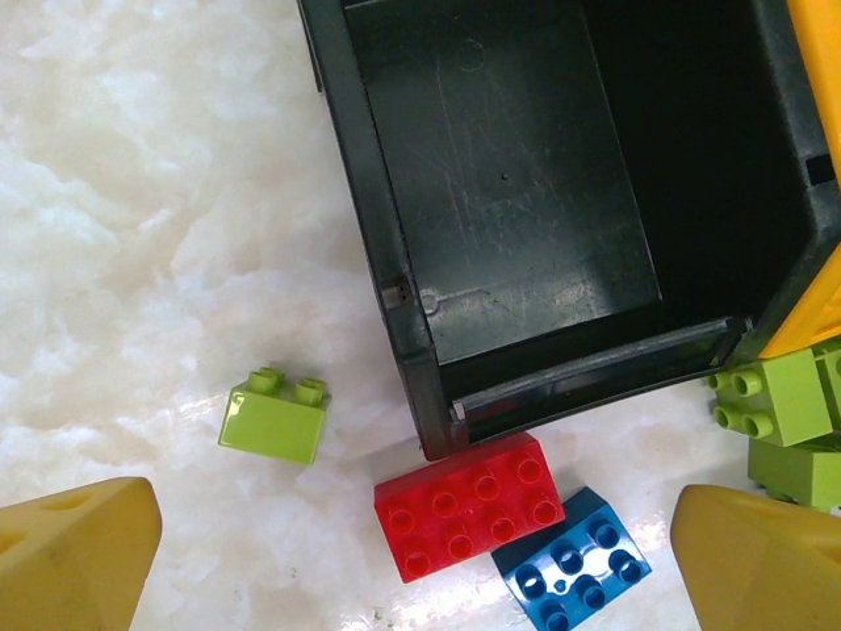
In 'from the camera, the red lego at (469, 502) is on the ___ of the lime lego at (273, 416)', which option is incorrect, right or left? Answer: Left
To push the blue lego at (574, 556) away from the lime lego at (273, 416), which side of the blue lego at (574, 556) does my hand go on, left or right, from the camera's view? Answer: Left
